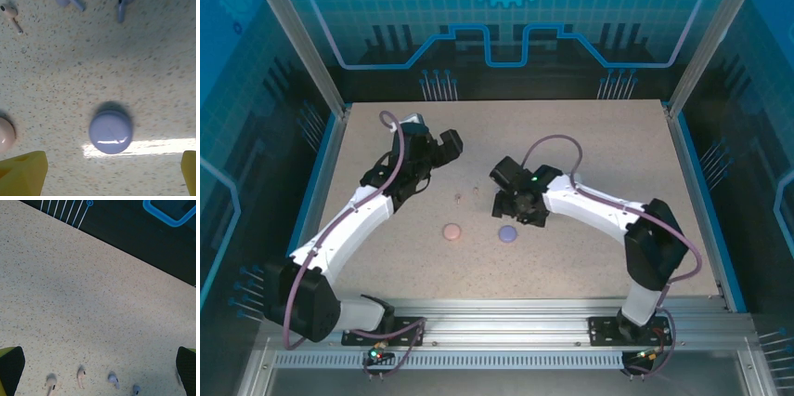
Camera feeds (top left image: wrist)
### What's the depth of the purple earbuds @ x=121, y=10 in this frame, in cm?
approximately 15.2 centimeters

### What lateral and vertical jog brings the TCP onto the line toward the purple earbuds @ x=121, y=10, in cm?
right: 0.8 centimeters, up: 8.2 centimeters

